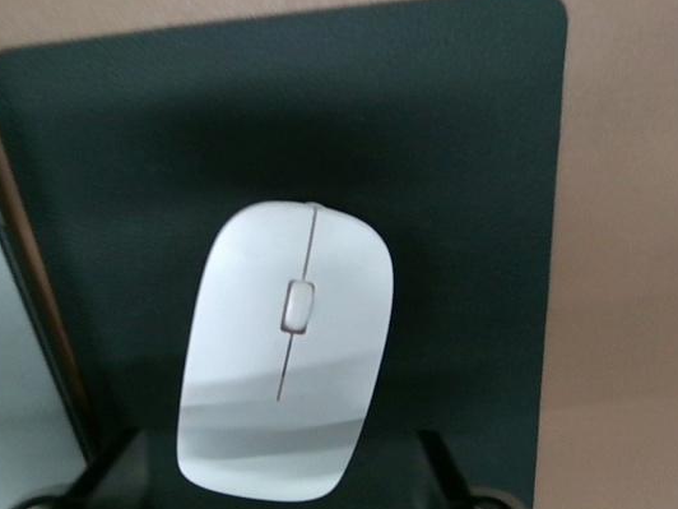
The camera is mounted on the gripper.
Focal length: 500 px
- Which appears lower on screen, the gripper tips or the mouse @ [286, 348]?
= the gripper tips
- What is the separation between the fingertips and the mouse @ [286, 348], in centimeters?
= 3.8
